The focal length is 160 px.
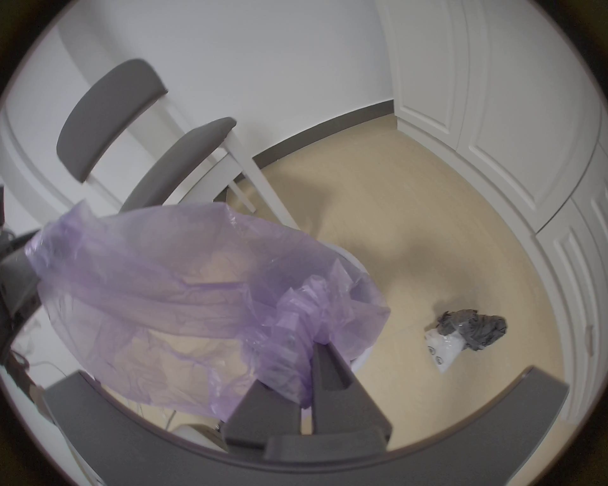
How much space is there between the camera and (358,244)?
1.642 feet

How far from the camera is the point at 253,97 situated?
0.612 m

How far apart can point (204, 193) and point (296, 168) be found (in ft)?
2.169

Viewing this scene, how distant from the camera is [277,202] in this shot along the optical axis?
36.3 cm

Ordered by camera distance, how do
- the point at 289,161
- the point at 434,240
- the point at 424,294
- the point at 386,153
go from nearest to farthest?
the point at 424,294 < the point at 434,240 < the point at 386,153 < the point at 289,161

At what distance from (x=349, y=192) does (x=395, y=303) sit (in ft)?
1.411

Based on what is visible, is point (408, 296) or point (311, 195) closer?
point (408, 296)

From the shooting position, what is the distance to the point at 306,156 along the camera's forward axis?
2.758ft

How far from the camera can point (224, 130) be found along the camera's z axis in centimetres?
19.6

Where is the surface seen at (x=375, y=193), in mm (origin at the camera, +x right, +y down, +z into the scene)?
(269, -187, 567)

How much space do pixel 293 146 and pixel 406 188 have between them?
2.213 feet

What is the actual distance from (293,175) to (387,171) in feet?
1.468

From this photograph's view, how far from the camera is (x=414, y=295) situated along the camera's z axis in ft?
1.222

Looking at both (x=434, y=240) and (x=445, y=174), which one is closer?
(x=434, y=240)

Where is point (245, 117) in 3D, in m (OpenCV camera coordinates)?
(-0.299, -0.644, 0.683)

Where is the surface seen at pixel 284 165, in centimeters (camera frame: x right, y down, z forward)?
(-10.7, -44.0, 86.9)

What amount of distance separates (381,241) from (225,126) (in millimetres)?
483

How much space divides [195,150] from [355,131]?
93.6 cm

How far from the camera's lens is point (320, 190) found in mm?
674

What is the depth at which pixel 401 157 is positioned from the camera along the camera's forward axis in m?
0.608

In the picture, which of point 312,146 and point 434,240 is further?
point 312,146

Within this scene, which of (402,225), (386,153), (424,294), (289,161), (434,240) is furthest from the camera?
(289,161)

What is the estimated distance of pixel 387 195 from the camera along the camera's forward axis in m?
0.547
